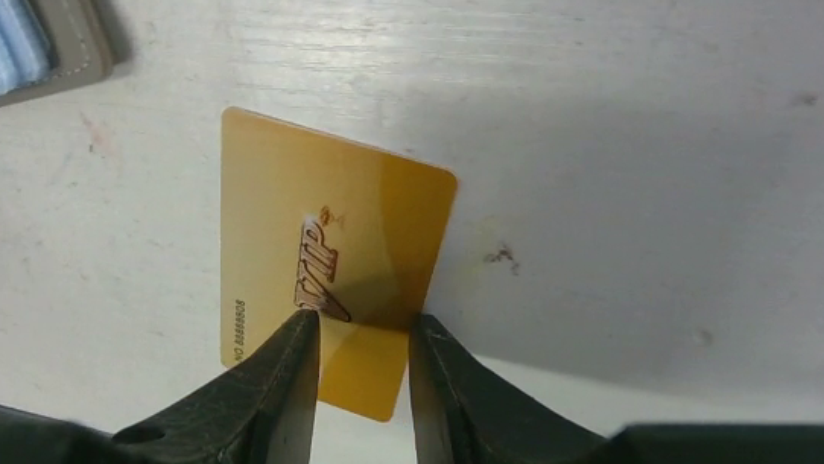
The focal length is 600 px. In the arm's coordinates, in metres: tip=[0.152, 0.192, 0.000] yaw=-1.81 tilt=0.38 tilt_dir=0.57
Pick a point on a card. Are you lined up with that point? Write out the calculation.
Card: at (333, 222)
Spot straight below the gripper: (367, 314)
Gap right in the picture ≈ -0.008 m
Gap up in the picture ≈ 0.026 m
Picture right, in the arm's axes = (cos(yaw), sin(yaw)) = (cos(-1.81), sin(-1.81)) = (-0.237, -0.972)
Picture up, in the arm's axes = (-sin(yaw), cos(yaw)) = (0.972, -0.237)
Move = gap right × picture right + gap up × picture up = -0.008 × (-0.237, -0.972) + 0.026 × (0.972, -0.237) = (0.027, 0.002) m
New position = tip + move = (0.152, 0.192) + (0.027, 0.002) = (0.179, 0.194) m
Length of the move = √(0.027² + 0.002²) = 0.027 m
Lined up (within 0.02 m)? 0.027 ≥ 0.02, so no
